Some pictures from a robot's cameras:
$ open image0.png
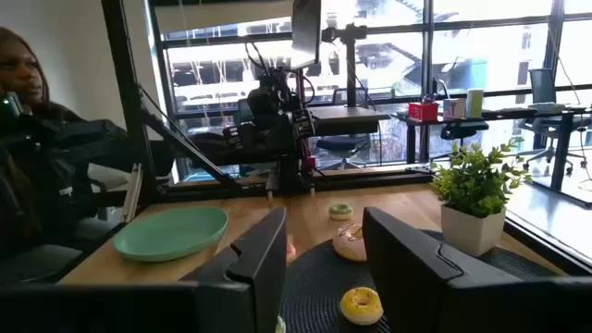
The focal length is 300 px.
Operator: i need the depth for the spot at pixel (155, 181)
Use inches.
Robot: 29.2
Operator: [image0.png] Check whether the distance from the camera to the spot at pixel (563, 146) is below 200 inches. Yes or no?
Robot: Yes
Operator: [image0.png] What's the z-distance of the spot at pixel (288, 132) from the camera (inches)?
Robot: 23.4
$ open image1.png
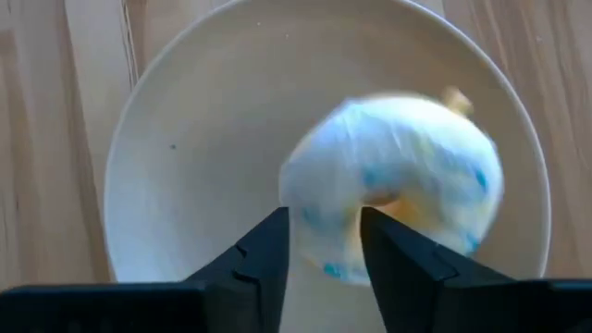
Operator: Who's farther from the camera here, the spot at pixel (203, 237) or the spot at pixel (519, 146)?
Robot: spot at pixel (203, 237)
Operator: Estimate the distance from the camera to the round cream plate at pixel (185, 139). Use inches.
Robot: 6.2
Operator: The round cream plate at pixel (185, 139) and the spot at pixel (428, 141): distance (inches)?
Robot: 4.6
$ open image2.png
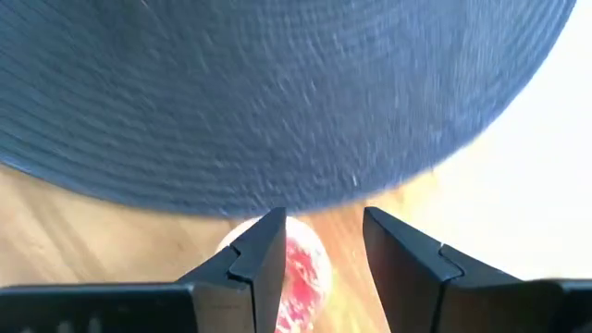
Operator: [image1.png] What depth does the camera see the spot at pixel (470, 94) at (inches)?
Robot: 5.5
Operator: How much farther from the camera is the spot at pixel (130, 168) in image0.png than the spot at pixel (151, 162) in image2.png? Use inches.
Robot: 26.5
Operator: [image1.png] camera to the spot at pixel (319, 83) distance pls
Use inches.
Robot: 6.0
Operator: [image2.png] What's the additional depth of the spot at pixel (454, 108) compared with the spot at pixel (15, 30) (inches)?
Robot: 1.4
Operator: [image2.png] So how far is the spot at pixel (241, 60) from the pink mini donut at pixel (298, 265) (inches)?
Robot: 3.5
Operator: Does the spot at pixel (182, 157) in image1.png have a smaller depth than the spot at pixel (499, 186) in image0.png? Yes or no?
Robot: Yes
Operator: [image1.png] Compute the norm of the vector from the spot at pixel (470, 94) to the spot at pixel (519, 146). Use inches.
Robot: 1.3
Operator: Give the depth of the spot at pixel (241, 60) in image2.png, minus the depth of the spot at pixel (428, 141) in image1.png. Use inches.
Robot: 1.2
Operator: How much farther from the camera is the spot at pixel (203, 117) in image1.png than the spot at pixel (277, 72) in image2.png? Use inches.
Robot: 0.9
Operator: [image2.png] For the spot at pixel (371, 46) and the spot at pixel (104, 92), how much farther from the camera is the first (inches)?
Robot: 0.9
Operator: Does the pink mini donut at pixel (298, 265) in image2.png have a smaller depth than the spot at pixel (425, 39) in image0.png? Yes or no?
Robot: Yes
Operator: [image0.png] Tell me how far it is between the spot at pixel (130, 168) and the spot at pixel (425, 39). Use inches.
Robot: 132.0
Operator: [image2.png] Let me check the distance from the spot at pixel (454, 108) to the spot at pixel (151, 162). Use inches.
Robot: 5.6
